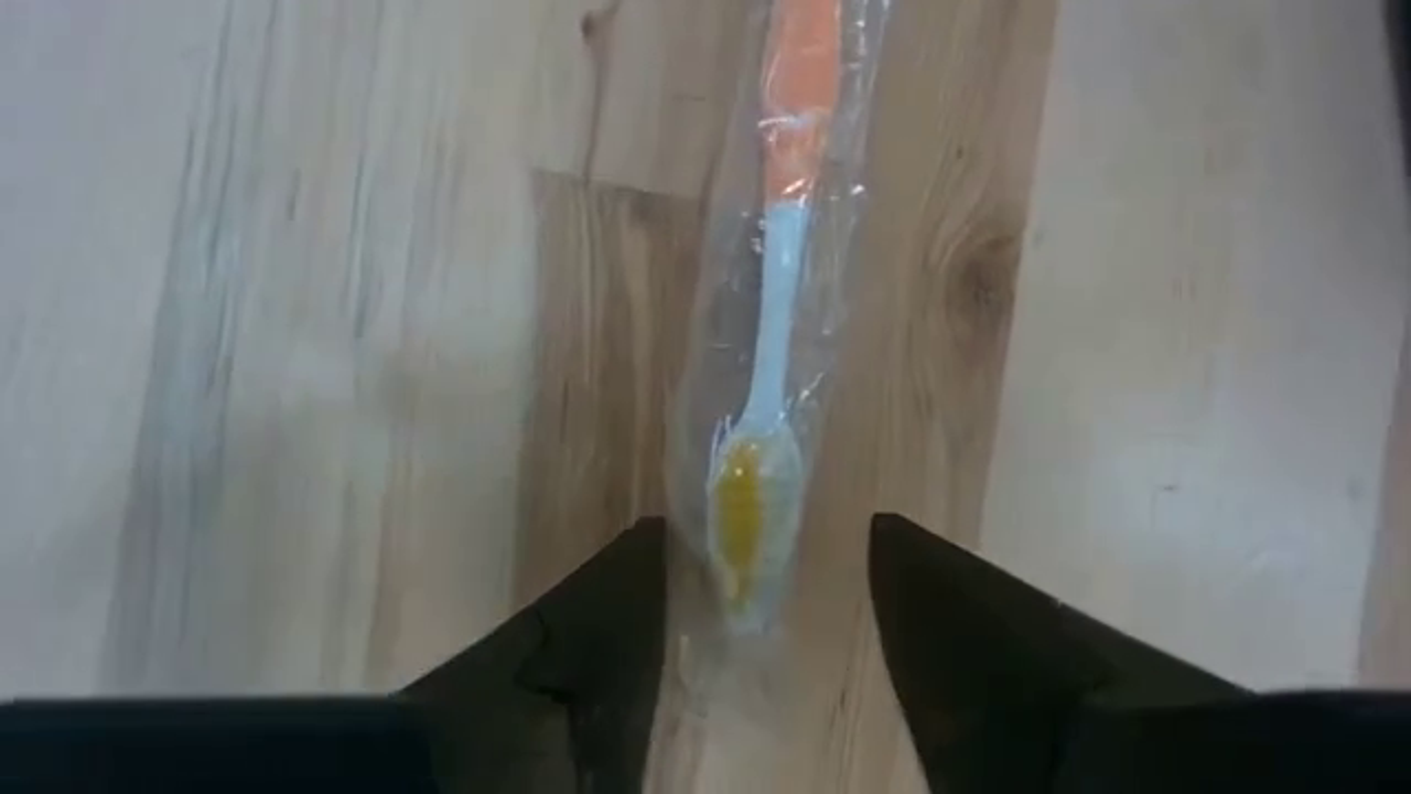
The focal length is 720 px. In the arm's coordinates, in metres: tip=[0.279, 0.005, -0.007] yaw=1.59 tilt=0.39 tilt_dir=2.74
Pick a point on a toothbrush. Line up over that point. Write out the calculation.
Toothbrush: pixel (757, 459)
Going straight down, the gripper lands at: (775, 528)
Gap right in the picture ≈ -0.003 m
Gap up in the picture ≈ 0.010 m
Picture right, in the arm's axes = (cos(yaw), sin(yaw)) = (cos(1.59), sin(1.59)) = (-0.019, 1.000)
Picture up, in the arm's axes = (-sin(yaw), cos(yaw)) = (-1.000, -0.019)
Move = gap right * picture right + gap up * picture up = -0.003 * (-0.019, 1.000) + 0.010 * (-1.000, -0.019) = (-0.010, -0.003) m
Goal = tip + move = (0.279, 0.005) + (-0.010, -0.003) = (0.269, 0.002) m
Distance to move = sqrt((-0.010)^2 + (-0.003)^2) = 0.010 m
Lined up before moving (within 0.02 m)? 0.010 < 0.02, so yes
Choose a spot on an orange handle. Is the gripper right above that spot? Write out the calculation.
Orange handle: pixel (805, 36)
Going straight down, the gripper lands at: (775, 528)
Gap right in the picture ≈ 0.008 m
Gap up in the picture ≈ 0.080 m
Picture right, in the arm's axes = (cos(yaw), sin(yaw)) = (cos(1.59), sin(1.59)) = (-0.019, 1.000)
Picture up, in the arm's axes = (-sin(yaw), cos(yaw)) = (-1.000, -0.019)
Move = gap right * picture right + gap up * picture up = 0.008 * (-0.019, 1.000) + 0.080 * (-1.000, -0.019) = (-0.080, 0.006) m
Goal = tip + move = (0.279, 0.005) + (-0.080, 0.006) = (0.199, 0.011) m
Distance to move = sqrt((-0.080)^2 + 0.006^2) = 0.080 m
Lined up (within 0.02 m)? 0.080 >= 0.02, so no
